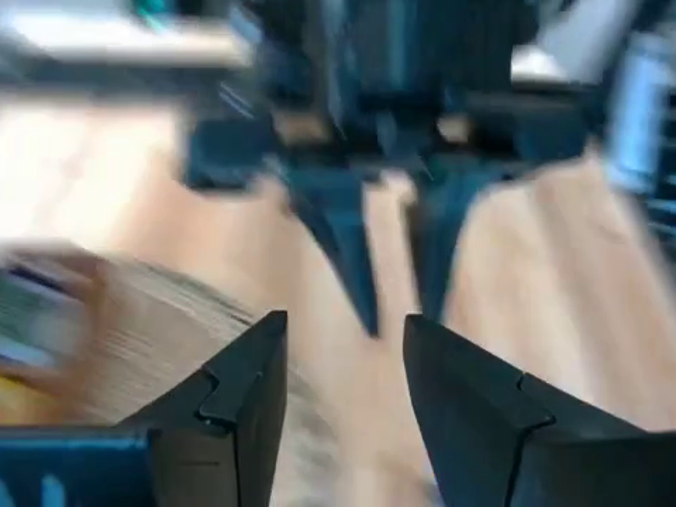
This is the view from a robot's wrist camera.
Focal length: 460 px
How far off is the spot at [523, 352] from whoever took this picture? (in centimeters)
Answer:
approximately 36 cm
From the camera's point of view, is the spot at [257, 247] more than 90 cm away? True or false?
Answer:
false
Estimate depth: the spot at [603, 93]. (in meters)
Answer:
approximately 0.58 m
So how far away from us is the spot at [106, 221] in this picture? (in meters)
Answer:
approximately 0.43 m
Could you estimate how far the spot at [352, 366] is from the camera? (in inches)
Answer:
approximately 14 in
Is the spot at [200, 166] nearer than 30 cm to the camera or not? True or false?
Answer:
true
